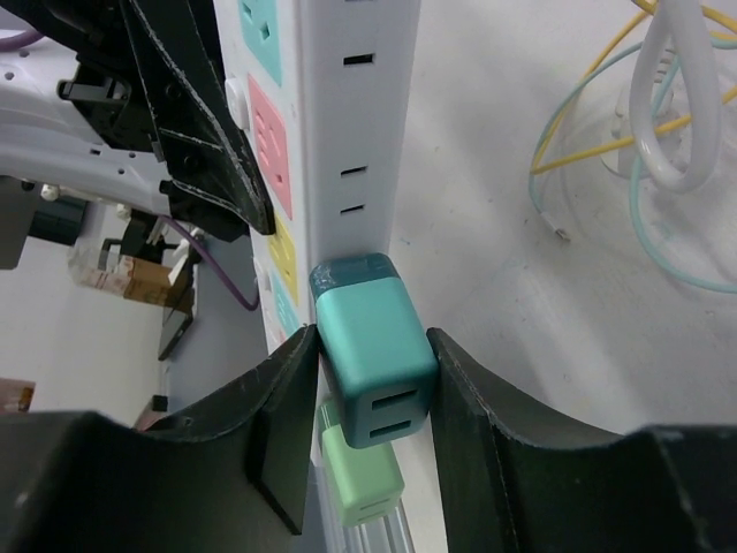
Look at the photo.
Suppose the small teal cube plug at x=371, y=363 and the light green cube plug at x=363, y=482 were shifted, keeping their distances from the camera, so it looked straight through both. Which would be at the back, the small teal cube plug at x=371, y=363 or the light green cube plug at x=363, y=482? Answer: The light green cube plug.
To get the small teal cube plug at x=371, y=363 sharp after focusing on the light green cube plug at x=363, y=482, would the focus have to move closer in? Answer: Yes.
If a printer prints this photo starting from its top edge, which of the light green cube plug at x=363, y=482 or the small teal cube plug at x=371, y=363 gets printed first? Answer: The small teal cube plug.
